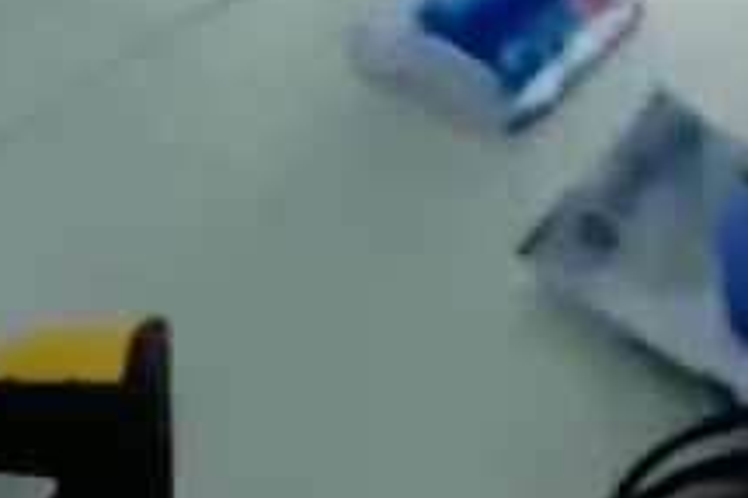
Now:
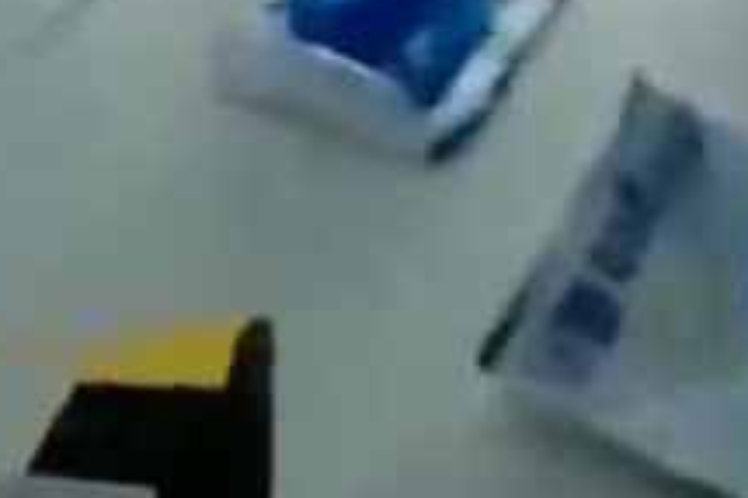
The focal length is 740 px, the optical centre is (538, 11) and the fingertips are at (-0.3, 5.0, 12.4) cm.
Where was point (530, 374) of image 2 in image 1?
[552, 265]
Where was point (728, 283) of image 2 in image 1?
[701, 232]
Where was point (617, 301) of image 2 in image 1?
[617, 229]
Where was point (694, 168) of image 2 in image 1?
[688, 155]
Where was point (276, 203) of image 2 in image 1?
[397, 152]
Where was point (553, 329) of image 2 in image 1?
[571, 241]
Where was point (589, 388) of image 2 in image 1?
[590, 279]
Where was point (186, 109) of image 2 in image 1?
[331, 80]
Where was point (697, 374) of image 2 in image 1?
[671, 284]
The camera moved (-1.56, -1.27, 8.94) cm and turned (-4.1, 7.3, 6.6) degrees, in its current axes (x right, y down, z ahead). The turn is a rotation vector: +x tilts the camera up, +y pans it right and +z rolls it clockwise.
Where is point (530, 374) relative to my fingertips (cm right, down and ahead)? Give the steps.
In image 1: (552, 265)
Lens distortion: too large to triangulate
Depth ≈ 15.0 cm
Right of the camera ≈ -0.2 cm
Down from the camera ≈ 8.0 cm
Offset = (right, down, depth) - fingertips = (-0.2, 8.0, 15.0) - (-0.3, 5.0, 12.4) = (0.1, 3.0, 2.6) cm
If I closed now, would that point be between the fingertips? no
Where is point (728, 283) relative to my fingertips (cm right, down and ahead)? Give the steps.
In image 1: (701, 232)
Lens distortion: significant, but it mostly cancels in the depth
Corrected for the turn = (701, 232) rotated by (4.1, -7.3, -6.6) degrees = (623, 158)
Disparity in y = 158 - 283 = -125 px
Pixels from centre = 158 - 11 = 147 px
Depth = (focal length · move down - pixels from centre · move ahead) / disparity = (740 · (-1.27) - 147 · 8.94) / (-125) = (-939.8 - 1314.18) / (-125) = -2253.98 / (-125) = 18.0 cm
Right of the camera ≈ 5.0 cm
Down from the camera ≈ 7.1 cm
Offset = (right, down, depth) - fingertips = (5.0, 7.1, 18.0) - (-0.3, 5.0, 12.4) = (5.3, 2.1, 5.6) cm
If I closed now, would that point be between the fingertips? no
